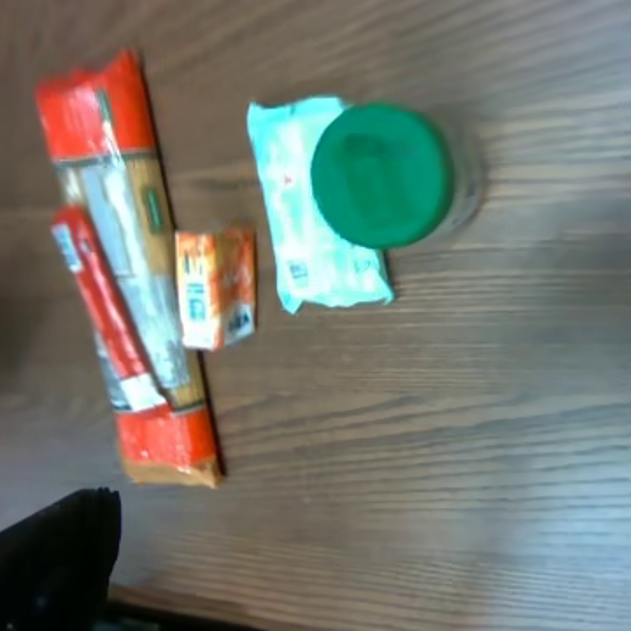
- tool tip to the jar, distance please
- About 185 millimeters
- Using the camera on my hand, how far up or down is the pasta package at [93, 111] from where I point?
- Up by 38 millimeters
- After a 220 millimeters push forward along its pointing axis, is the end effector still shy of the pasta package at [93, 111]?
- Yes
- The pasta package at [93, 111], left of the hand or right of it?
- Left
